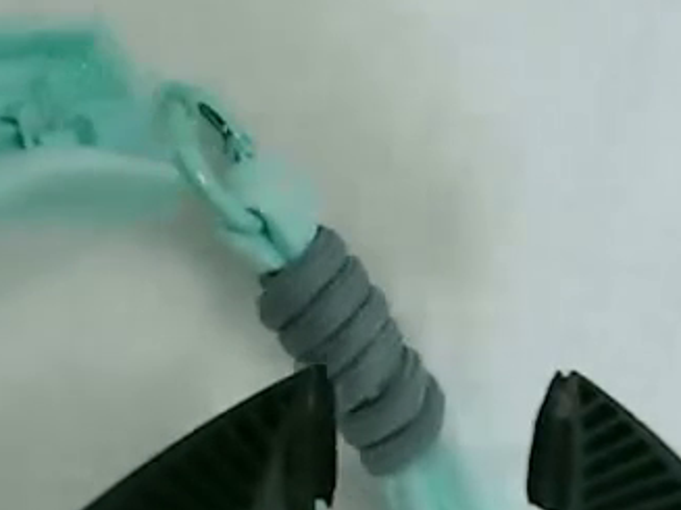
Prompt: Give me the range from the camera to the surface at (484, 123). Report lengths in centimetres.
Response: 15.5 centimeters

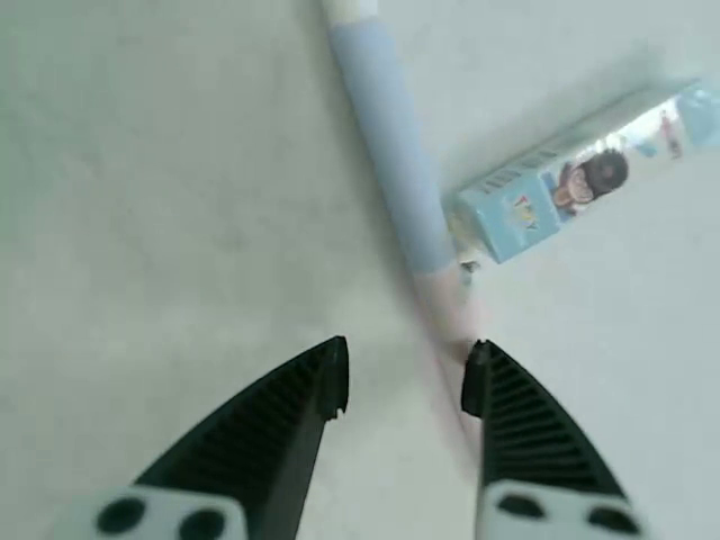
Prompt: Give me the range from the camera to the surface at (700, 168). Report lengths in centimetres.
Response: 15.2 centimeters

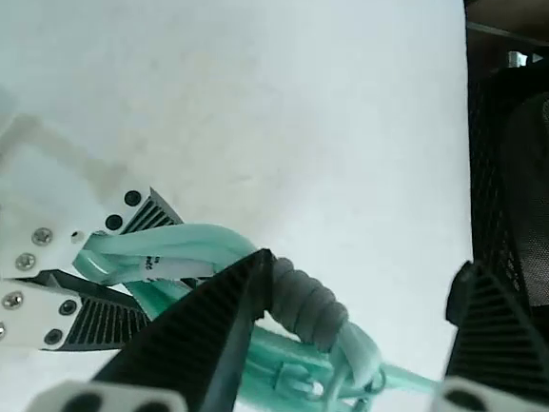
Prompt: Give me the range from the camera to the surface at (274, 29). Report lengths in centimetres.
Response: 37.4 centimeters

